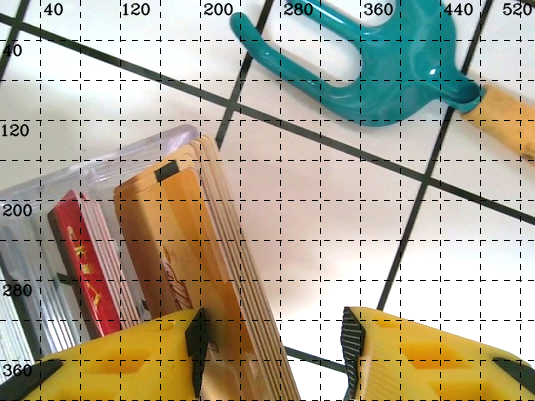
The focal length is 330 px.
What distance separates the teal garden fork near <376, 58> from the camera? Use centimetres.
14.9 cm
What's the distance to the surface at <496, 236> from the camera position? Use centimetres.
16.3 cm
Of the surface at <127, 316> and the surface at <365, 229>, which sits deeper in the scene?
The surface at <365, 229>
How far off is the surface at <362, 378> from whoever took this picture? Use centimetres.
7.9 cm
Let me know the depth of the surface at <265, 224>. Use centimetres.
15.5 cm
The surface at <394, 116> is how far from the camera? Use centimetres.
15.0 cm
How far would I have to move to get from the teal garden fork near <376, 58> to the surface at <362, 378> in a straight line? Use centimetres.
13.2 cm
